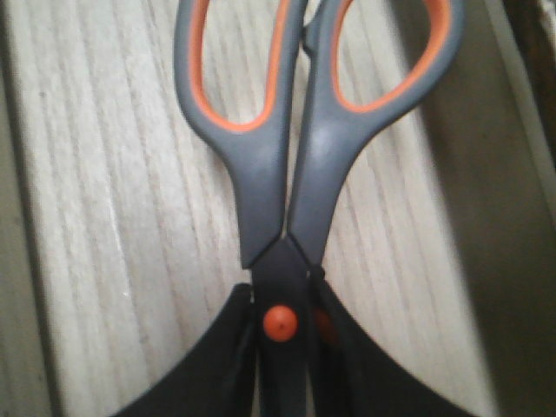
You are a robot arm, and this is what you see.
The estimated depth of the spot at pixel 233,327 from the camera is eighty-nine millimetres.
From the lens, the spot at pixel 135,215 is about one hundred fifty-seven millimetres away.
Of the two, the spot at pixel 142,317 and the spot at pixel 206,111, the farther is the spot at pixel 142,317.
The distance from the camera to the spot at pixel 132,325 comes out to one hundred fifty millimetres.
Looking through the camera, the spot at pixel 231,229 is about one hundred sixty-five millimetres away.
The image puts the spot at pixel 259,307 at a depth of one hundred ten millimetres.
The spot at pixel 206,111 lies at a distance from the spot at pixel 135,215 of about sixty-seven millimetres.
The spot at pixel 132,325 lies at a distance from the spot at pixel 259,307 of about sixty-three millimetres.
